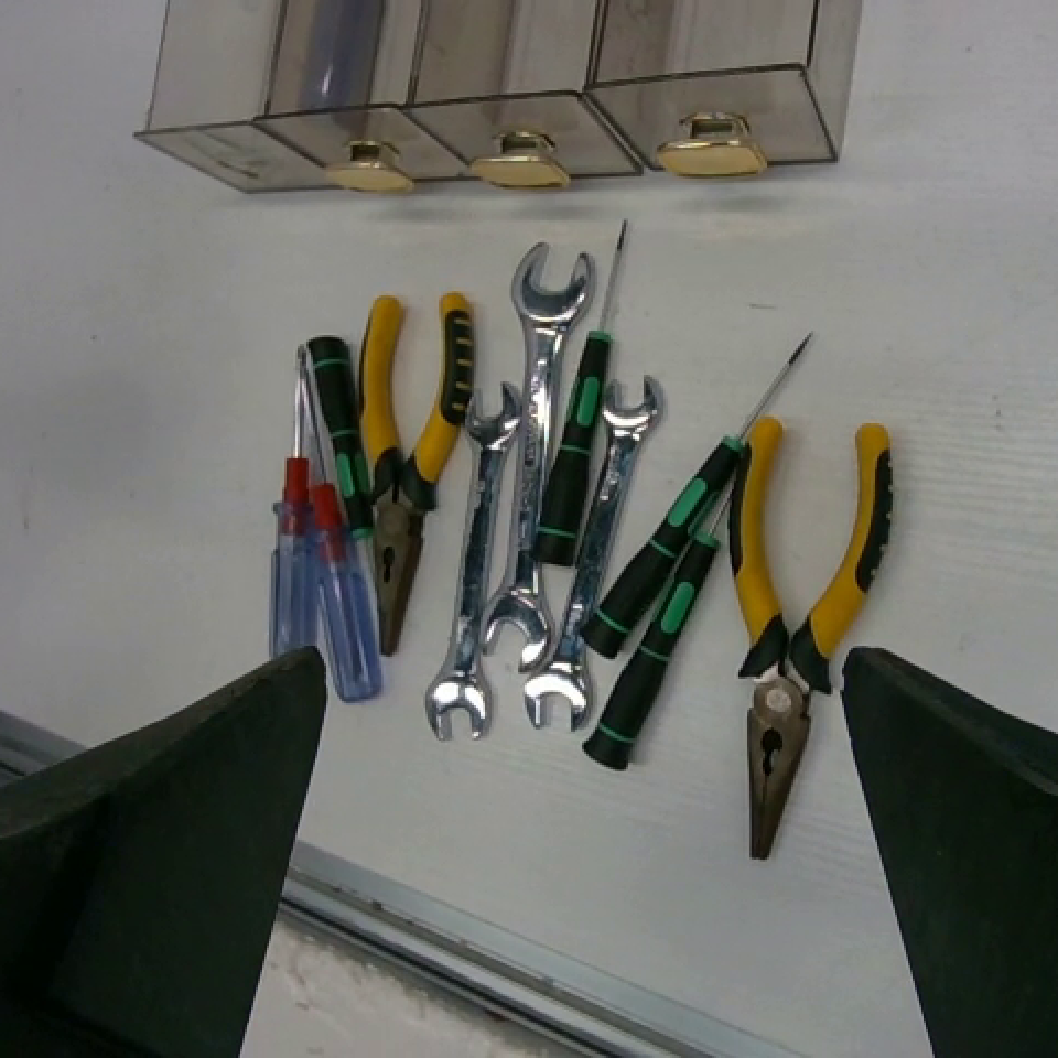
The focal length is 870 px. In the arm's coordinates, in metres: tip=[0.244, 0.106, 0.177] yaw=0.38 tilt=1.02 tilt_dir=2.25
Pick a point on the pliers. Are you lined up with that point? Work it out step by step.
Pliers: pixel (787, 666)
Spot straight below the gripper: (805, 649)
Gap right in the picture ≈ -0.008 m
Gap up in the picture ≈ -0.007 m
Picture right, in the arm's axes = (cos(yaw), sin(yaw)) = (cos(0.38), sin(0.38)) = (0.929, 0.371)
Picture up, in the arm's axes = (-sin(yaw), cos(yaw)) = (-0.371, 0.929)
Move = gap right · picture right + gap up · picture up = -0.008 · (0.929, 0.371) + (-0.007) · (-0.371, 0.929) = (-0.005, -0.009) m
New position = tip + move = (0.244, 0.106) + (-0.005, -0.009) = (0.239, 0.097) m
Distance to move = √((-0.005)² + (-0.009)²) = 0.010 m
Lined up (within 0.02 m)? 0.010 < 0.02, so yes
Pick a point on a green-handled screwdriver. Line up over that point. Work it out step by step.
Green-handled screwdriver: pixel (635, 589)
Spot straight below the gripper: (805, 649)
Gap right in the picture ≈ -0.065 m
Gap up in the picture ≈ 0.023 m
Picture right, in the arm's axes = (cos(yaw), sin(yaw)) = (cos(0.38), sin(0.38)) = (0.929, 0.371)
Picture up, in the arm's axes = (-sin(yaw), cos(yaw)) = (-0.371, 0.929)
Move = gap right · picture right + gap up · picture up = -0.065 · (0.929, 0.371) + 0.023 · (-0.371, 0.929) = (-0.069, -0.003) m
New position = tip + move = (0.244, 0.106) + (-0.069, -0.003) = (0.175, 0.103) m
Distance to move = √((-0.069)² + (-0.003)²) = 0.069 m
Lined up before moving (within 0.02 m)? 0.069 ≥ 0.02, so no
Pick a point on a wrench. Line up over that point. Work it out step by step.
Wrench: pixel (563, 677)
Spot straight below the gripper: (805, 649)
Gap right in the picture ≈ -0.103 m
Gap up in the picture ≈ -0.012 m
Picture right, in the arm's axes = (cos(yaw), sin(yaw)) = (cos(0.38), sin(0.38)) = (0.929, 0.371)
Picture up, in the arm's axes = (-sin(yaw), cos(yaw)) = (-0.371, 0.929)
Move = gap right · picture right + gap up · picture up = -0.103 · (0.929, 0.371) + (-0.012) · (-0.371, 0.929) = (-0.091, -0.049) m
New position = tip + move = (0.244, 0.106) + (-0.091, -0.049) = (0.153, 0.057) m
Distance to move = √((-0.091)² + (-0.049)²) = 0.103 m
Lined up before moving (within 0.02 m)? 0.103 ≥ 0.02, so no
